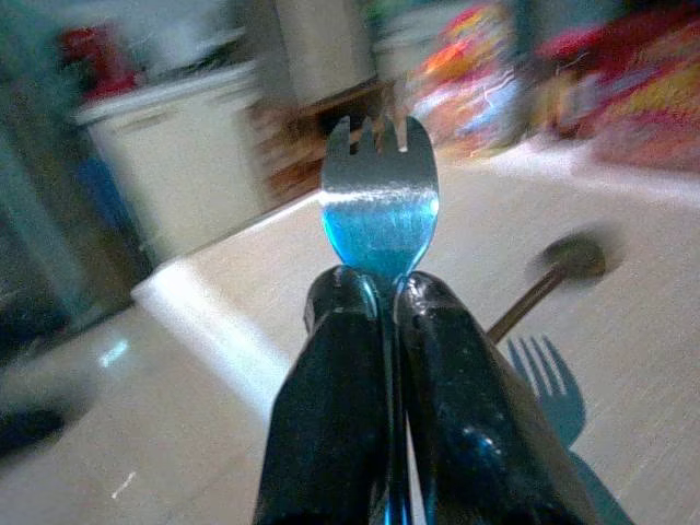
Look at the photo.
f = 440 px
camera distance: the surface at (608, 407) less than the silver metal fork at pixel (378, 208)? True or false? False.
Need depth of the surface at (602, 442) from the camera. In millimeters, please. About 181 mm from the camera.
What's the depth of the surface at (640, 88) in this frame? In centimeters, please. Around 35.3 cm.
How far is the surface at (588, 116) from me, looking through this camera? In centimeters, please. Close to 39.5 cm.
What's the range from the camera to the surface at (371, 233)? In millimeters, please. Maybe 106 mm.
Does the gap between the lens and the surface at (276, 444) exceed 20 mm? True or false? True.
